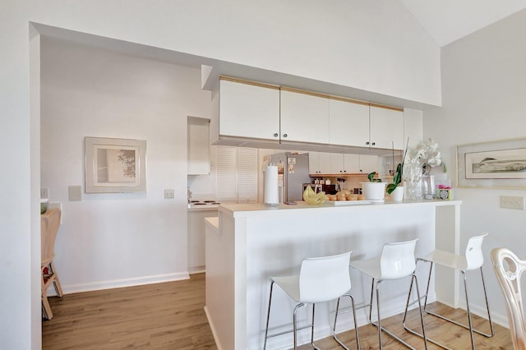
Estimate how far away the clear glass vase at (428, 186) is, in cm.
274.8
